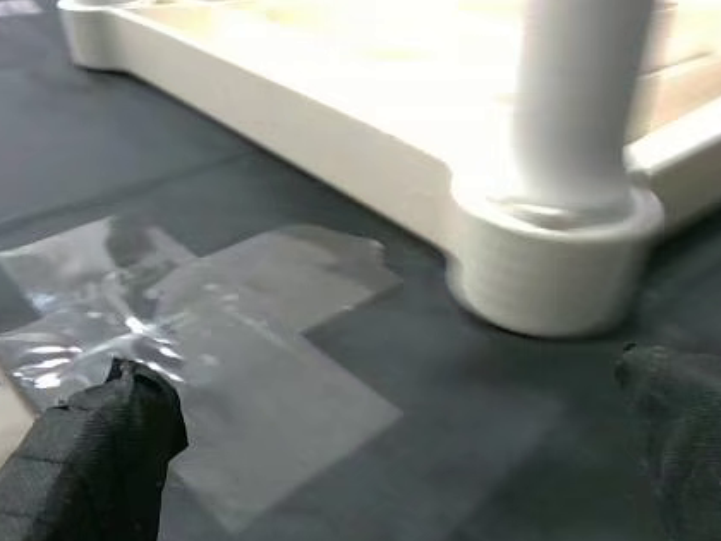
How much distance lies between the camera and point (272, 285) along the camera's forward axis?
23.3 centimetres

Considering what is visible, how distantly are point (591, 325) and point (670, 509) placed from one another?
0.124m

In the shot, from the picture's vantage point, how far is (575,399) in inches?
7.36

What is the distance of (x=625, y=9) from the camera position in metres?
0.170

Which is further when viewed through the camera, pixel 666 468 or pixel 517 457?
pixel 517 457

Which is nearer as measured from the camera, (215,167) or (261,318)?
(261,318)

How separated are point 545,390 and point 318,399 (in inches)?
2.45

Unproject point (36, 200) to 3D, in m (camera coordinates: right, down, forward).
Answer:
(-0.133, -0.029, 0.285)

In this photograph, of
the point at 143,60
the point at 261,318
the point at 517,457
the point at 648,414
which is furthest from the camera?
the point at 143,60

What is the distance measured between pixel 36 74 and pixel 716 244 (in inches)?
14.66

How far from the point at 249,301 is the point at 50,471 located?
15.6cm

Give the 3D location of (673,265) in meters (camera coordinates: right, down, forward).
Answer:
(0.108, -0.002, 0.241)

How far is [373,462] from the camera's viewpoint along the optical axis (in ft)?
0.550

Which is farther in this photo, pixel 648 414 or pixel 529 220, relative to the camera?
pixel 529 220

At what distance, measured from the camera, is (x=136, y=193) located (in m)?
0.291

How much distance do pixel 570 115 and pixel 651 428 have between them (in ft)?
0.365

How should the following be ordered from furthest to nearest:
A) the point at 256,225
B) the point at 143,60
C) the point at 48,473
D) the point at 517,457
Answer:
the point at 143,60 → the point at 256,225 → the point at 517,457 → the point at 48,473

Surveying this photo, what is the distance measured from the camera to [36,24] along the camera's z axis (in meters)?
0.497

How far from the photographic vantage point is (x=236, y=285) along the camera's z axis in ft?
0.764

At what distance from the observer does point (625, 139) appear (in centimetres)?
19.2

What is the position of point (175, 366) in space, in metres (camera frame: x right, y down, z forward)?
(-0.053, 0.028, 0.198)

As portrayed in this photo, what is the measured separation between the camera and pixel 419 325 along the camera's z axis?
8.45 inches

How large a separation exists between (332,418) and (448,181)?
0.316ft
